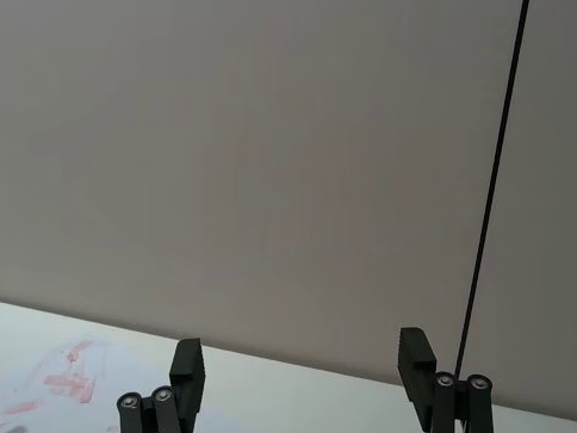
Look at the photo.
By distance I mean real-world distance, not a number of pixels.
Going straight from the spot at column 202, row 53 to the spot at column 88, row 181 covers 192 mm.
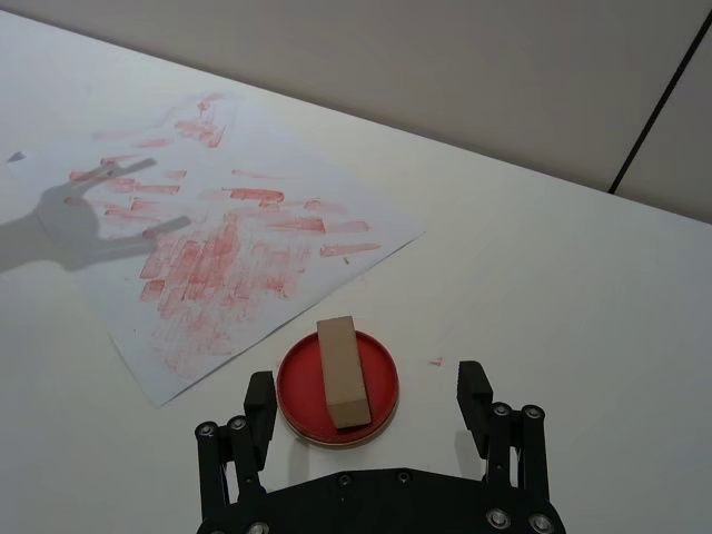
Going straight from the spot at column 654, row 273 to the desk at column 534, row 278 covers 86 mm.
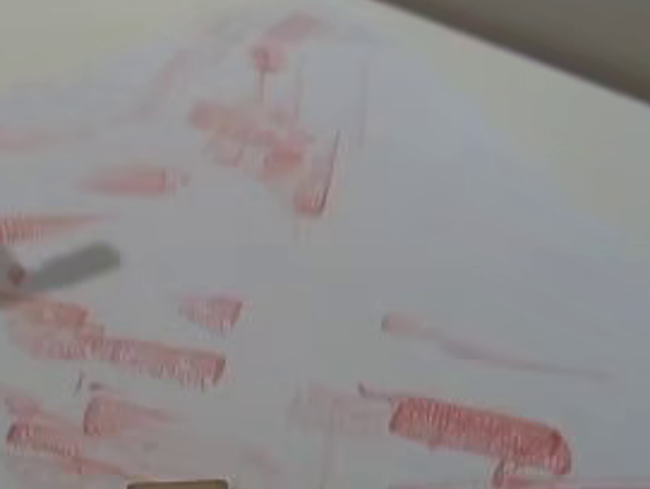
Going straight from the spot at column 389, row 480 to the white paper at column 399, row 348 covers 40 mm.
